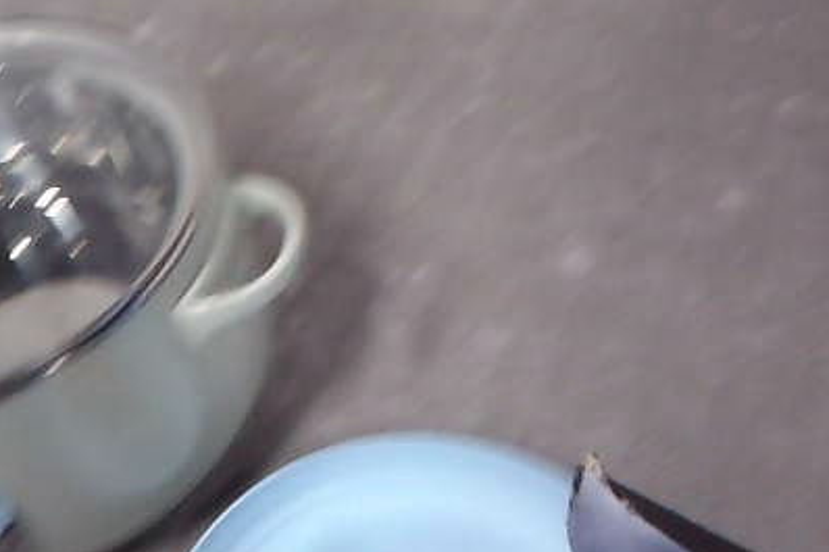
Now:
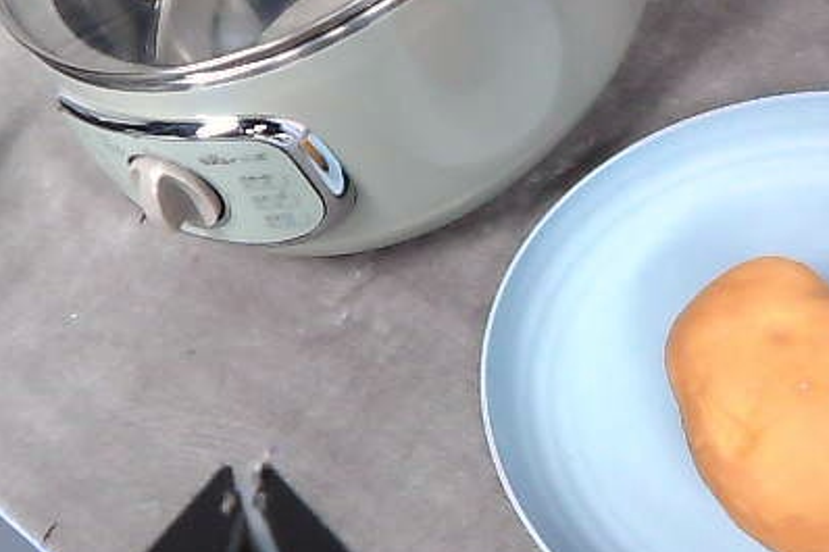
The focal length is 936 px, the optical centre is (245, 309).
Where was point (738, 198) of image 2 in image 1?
[350, 524]
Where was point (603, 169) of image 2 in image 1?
[242, 501]
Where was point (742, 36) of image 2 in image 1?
[344, 383]
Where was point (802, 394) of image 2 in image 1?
out of view
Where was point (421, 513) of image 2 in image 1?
out of view
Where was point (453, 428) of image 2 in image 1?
out of view
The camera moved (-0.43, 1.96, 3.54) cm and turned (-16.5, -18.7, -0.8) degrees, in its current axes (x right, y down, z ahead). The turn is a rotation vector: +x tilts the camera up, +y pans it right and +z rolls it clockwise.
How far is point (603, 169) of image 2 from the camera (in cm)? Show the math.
Same point in image 1: (242, 501)
Lens distortion: small
Without the rotation = (242, 501) rotated by (16.5, 18.7, 0.8) degrees = (557, 231)
Parallax in y = 231 - 169 = 62 px
Pixels from centre = 231 - 309 = -78 px
Depth = (focal length * move down - pixels from centre * move ahead) / parallax = (936 * 1.96 - (-78) * 3.54) / 62 = (1834.56 - (-276.12)) / 62 = 2110.68 / 62 = 34.0 cm
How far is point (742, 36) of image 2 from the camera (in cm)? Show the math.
Same point in image 1: (344, 383)
Lens distortion: small
Without the rotation = (344, 383) rotated by (16.5, 18.7, 0.8) degrees = (685, 106)
Parallax in y = 106 - 36 = 70 px
Pixels from centre = 106 - 309 = -203 px
Depth = (focal length * move down - pixels from centre * move ahead) / parallax = (936 * 1.96 - (-203) * 3.54) / 70 = (1834.56 - (-718.62)) / 70 = 2553.18 / 70 = 36.5 cm
